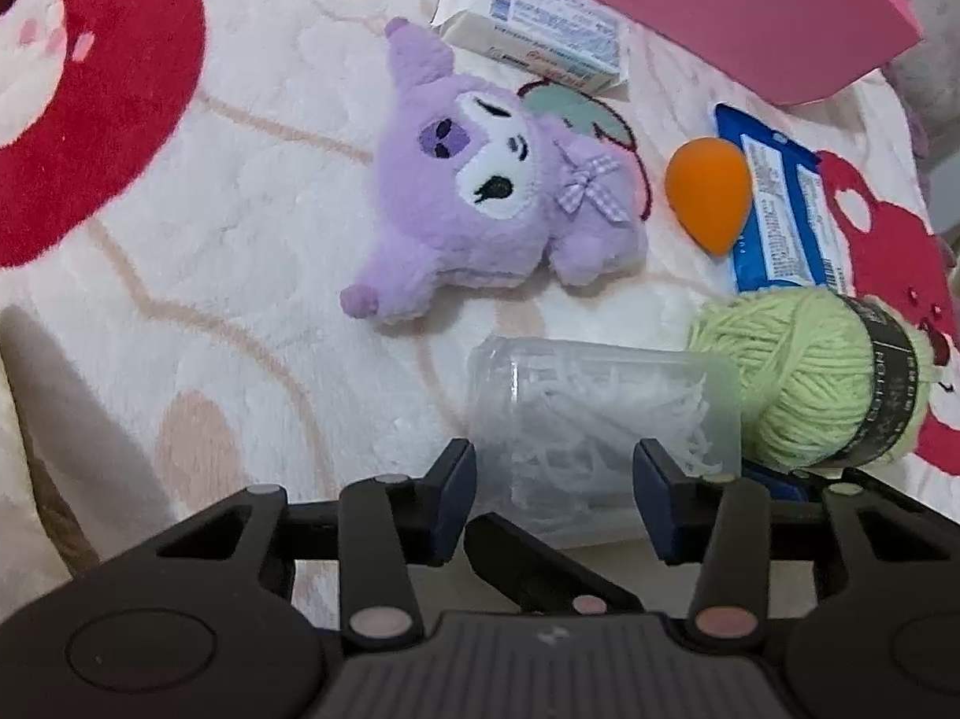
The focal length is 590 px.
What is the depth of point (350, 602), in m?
0.06
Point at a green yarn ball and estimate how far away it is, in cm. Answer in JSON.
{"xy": [800, 346], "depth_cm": 18.7}
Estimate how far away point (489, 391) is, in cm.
15.4
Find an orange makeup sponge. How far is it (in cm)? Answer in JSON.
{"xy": [708, 186], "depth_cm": 24.4}
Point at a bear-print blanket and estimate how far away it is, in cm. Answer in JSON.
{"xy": [152, 90], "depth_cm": 15.1}
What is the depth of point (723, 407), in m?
0.18
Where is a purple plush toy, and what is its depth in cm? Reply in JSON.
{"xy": [485, 186], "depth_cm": 17.0}
